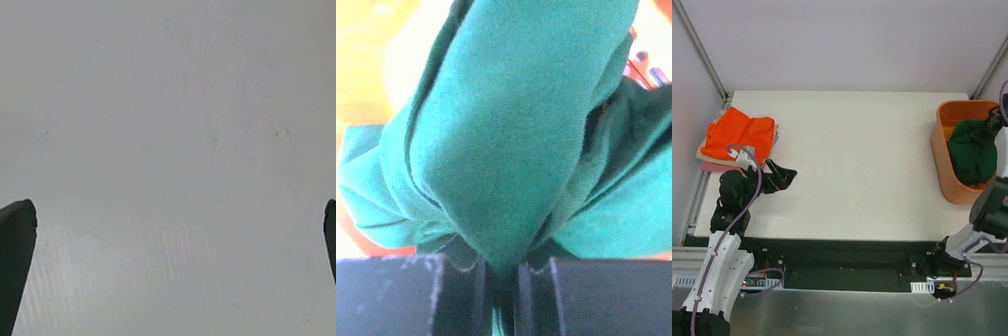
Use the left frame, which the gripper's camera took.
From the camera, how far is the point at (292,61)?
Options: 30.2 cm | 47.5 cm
47.5 cm
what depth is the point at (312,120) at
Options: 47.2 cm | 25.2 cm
47.2 cm
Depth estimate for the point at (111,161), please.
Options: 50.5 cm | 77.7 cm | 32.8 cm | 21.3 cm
32.8 cm
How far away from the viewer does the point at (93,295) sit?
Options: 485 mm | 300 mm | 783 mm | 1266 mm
300 mm
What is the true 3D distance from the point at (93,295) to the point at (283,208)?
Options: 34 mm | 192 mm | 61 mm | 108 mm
192 mm
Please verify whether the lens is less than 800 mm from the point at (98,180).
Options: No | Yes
Yes
